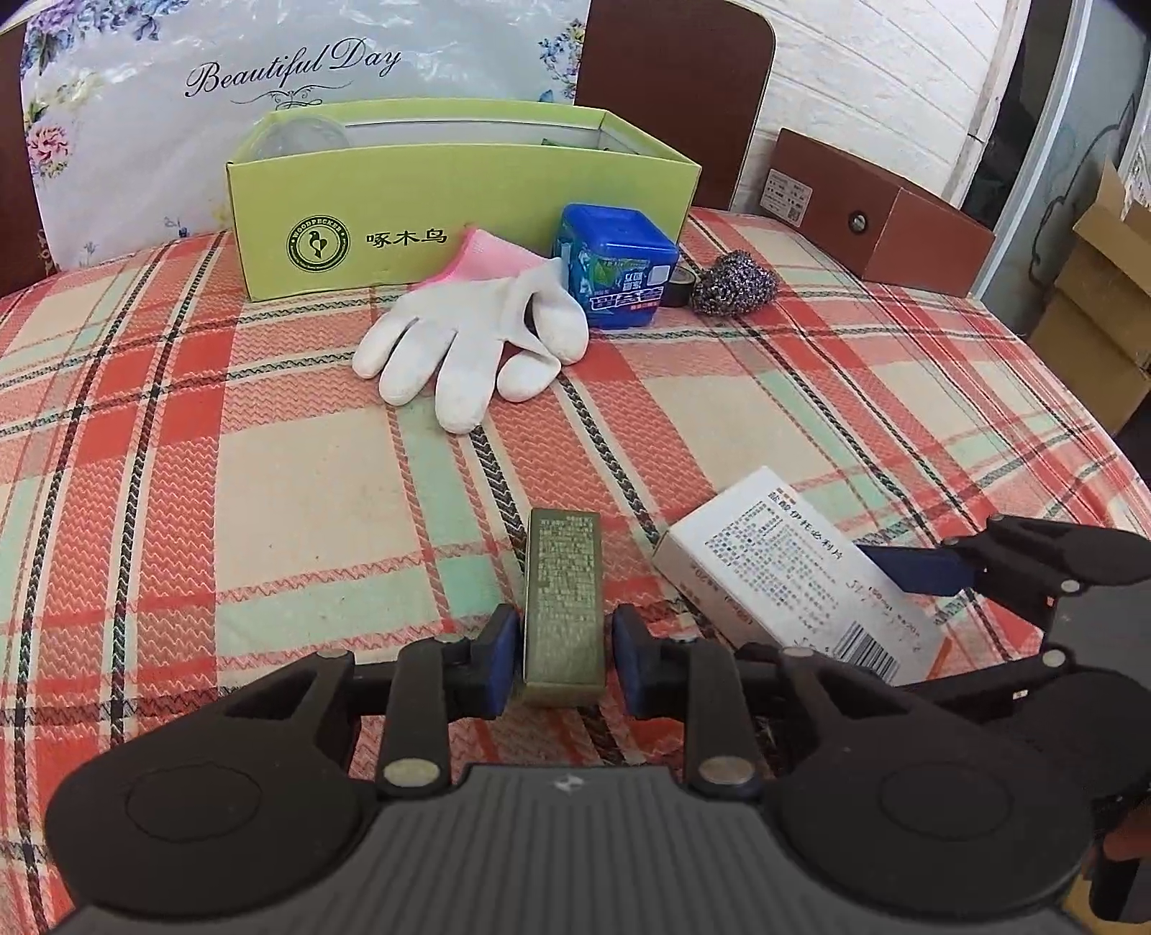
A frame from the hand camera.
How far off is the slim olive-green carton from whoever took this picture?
0.151m.
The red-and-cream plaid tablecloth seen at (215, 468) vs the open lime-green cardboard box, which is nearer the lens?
The red-and-cream plaid tablecloth.
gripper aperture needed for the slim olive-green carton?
0.022m.
